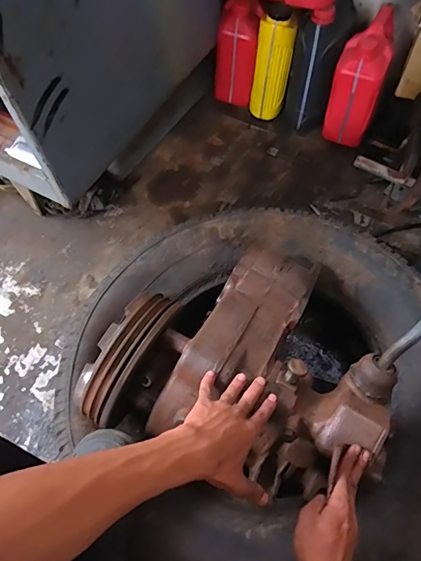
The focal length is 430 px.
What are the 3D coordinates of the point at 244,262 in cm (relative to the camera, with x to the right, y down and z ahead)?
(5.6, -3.0, 70.1)

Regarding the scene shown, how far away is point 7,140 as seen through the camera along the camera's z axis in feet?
3.256

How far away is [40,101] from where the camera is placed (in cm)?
71.7

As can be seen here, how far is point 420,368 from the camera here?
0.710 meters

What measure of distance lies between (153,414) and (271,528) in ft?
0.788

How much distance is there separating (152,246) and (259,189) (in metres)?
0.401

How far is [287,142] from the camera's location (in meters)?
1.187

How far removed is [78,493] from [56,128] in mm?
658

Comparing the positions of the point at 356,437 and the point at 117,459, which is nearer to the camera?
the point at 117,459

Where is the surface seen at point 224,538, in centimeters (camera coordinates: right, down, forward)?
(2.0, 36.0, 59.6)

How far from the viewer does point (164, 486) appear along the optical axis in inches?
14.84

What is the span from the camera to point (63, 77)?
740 mm

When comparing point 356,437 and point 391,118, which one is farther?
point 391,118

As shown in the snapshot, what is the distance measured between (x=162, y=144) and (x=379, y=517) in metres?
0.999

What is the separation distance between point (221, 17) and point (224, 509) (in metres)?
1.082

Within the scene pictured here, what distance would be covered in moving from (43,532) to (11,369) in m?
0.723

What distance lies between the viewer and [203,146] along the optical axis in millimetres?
1198

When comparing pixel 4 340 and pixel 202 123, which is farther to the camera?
pixel 202 123

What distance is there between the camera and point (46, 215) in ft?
3.614

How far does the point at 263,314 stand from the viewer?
67.4 cm

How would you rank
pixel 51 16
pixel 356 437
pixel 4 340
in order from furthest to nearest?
pixel 4 340
pixel 51 16
pixel 356 437

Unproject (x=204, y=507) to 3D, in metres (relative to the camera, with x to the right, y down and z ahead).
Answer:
(-0.009, 0.333, 0.626)

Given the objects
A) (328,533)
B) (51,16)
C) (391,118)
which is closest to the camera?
(328,533)
